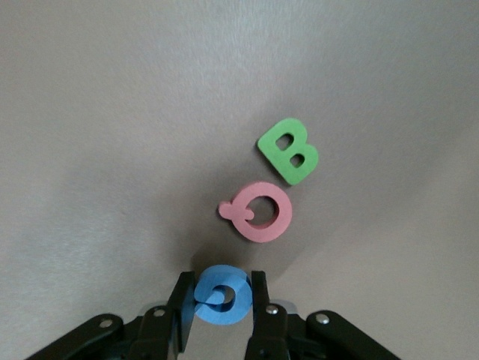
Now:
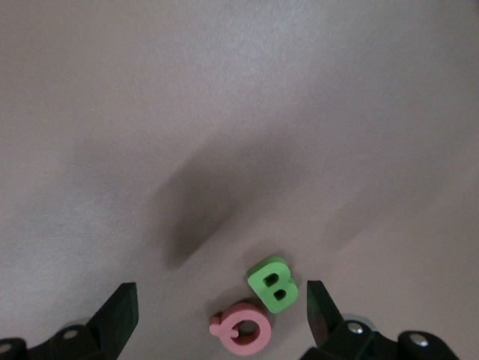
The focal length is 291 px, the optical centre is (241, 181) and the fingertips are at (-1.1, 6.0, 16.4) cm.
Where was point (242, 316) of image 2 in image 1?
[256, 192]
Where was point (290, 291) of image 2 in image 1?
[308, 155]
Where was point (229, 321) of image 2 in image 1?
[241, 198]
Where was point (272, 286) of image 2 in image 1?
[287, 149]
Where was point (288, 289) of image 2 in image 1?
[306, 153]
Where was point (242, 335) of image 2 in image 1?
[259, 221]
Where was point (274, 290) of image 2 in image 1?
[290, 155]
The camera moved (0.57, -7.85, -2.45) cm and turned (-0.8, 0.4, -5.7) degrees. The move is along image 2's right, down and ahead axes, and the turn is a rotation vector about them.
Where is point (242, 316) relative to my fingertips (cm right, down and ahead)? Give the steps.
In image 1: (256, 192)
Lens distortion: small
Corrected for the turn = (256, 192) rotated by (0.8, -0.4, 5.7) degrees = (253, 189)
Shift in y = 189 - 316 = -127 px
Pixels from centre = 189 - 181 = 8 px
Depth = (focal length * move down - pixels from centre * move ahead) / shift = (291 * (-7.85) - 8 * (-2.45)) / (-127) = (-2284.35 - (-19.6)) / (-127) = -2264.75 / (-127) = 17.8 cm
Right of the camera = (x - centre x) * depth / focal length = (242 - 241) * 17.8 / 291 = 0.1 cm
Down from the camera = (y - centre y) * depth / focal length = (316 - 181) * 17.8 / 291 = 8.3 cm
From the fingertips = (right, down, depth) - fingertips = (0.1, 8.3, 17.8) - (-1.1, 6.0, 16.4) = (1.2, 2.3, 1.4) cm
Between the fingers? no
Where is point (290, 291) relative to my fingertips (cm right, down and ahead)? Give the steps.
In image 1: (308, 155)
Lens distortion: small
Corrected for the turn = (308, 155) rotated by (0.8, -0.4, 5.7) degrees = (308, 158)
Shift in y = 158 - 291 = -133 px
Pixels from centre = 158 - 181 = -23 px
Depth = (focal length * move down - pixels from centre * move ahead) / shift = (291 * (-7.85) - (-23) * (-2.45)) / (-133) = (-2284.35 - 56.35) / (-133) = -2340.7 / (-133) = 17.6 cm
Right of the camera = (x - centre x) * depth / focal length = (290 - 241) * 17.6 / 291 = 3.0 cm
Down from the camera = (y - centre y) * depth / focal length = (291 - 181) * 17.6 / 291 = 6.7 cm
From the fingertips = (right, down, depth) - fingertips = (3.0, 6.7, 17.6) - (-1.1, 6.0, 16.4) = (4.1, 0.7, 1.2) cm
Between the fingers? maybe
